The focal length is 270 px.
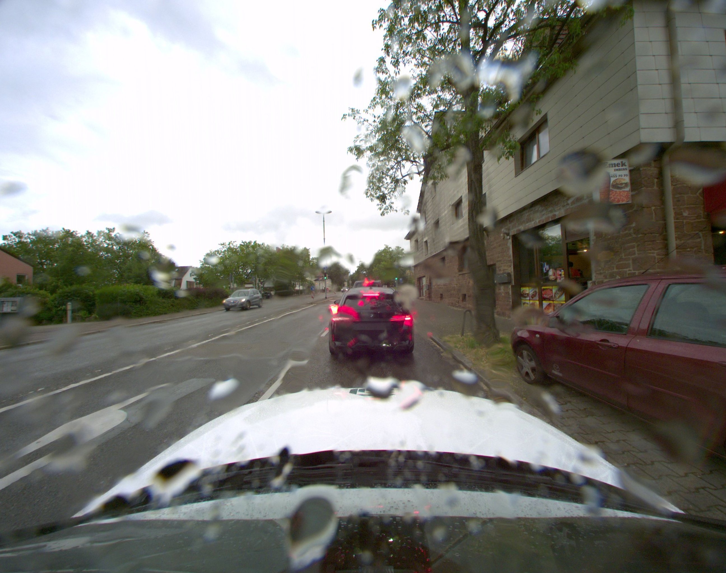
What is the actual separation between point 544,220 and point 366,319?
6.39 m

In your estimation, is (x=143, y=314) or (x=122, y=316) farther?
(x=143, y=314)

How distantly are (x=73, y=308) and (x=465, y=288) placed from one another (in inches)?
894

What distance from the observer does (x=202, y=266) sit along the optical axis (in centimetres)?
5264

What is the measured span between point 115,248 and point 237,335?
63.0 metres

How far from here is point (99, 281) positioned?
34.8m

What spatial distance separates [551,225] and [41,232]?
78.7m

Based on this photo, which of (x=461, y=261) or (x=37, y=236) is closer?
(x=461, y=261)

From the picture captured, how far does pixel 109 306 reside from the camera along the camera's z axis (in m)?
16.0

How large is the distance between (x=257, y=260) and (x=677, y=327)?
59237 mm

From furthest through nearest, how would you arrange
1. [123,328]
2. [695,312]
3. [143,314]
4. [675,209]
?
[143,314] > [123,328] > [675,209] > [695,312]

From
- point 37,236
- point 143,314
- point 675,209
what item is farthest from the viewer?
point 37,236

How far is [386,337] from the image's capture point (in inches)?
211

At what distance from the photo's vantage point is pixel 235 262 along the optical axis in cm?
5681

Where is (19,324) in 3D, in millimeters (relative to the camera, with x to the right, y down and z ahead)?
(-20607, 2292, 16046)

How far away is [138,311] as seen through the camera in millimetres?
17240

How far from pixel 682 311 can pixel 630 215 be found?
4509mm

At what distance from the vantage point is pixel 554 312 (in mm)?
3351

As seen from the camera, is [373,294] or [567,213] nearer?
[373,294]

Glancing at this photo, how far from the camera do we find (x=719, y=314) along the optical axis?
2.02 metres

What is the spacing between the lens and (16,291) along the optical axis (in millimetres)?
16477

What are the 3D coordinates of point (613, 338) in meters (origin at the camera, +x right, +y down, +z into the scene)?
(2.27, 0.49, 2.52)

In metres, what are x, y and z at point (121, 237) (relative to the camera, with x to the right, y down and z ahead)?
(-44.38, -8.40, 48.88)
